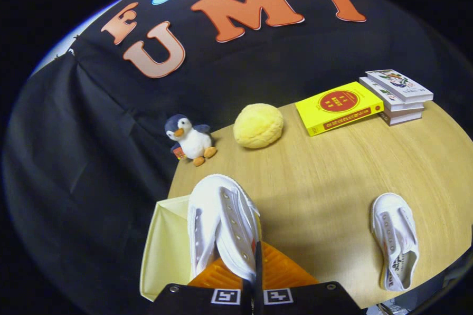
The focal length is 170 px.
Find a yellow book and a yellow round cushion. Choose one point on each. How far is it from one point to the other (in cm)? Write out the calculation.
Yellow book: pixel (346, 103), depth: about 43.4 cm
Yellow round cushion: pixel (259, 123), depth: about 47.6 cm
Gap in the image plane: about 27.8 cm
Depth gap = 47.6 - 43.4 = 4.2 cm
Distance = sqrt(gap in the image plane^2 + depth gap^2) = sqrt(27.8^2 + 4.2^2) = 28.1 cm
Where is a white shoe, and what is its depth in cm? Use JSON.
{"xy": [393, 225], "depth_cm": 21.7}
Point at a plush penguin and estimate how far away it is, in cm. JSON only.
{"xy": [194, 139], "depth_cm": 58.9}
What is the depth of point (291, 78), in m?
0.595
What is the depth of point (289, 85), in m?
0.625
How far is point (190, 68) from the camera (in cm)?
57.4
